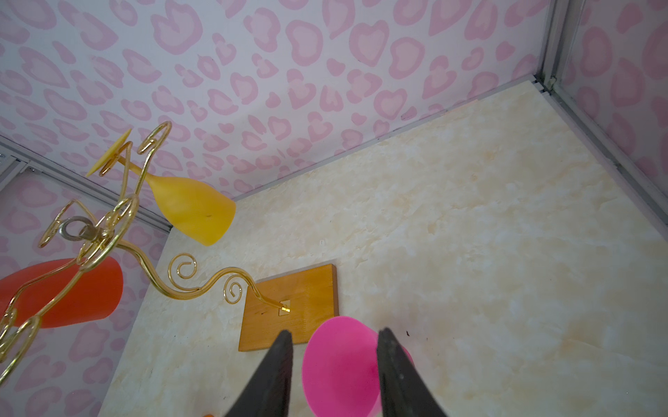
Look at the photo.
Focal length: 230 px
1. Guess how far the point at (367, 73) is from the lens.
47.9 cm
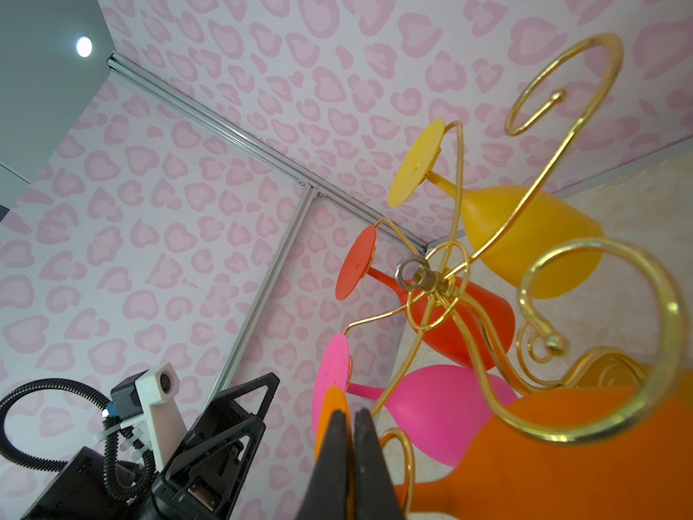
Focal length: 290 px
2. Guess how far the point at (99, 134) is from the lens.
70.1 cm
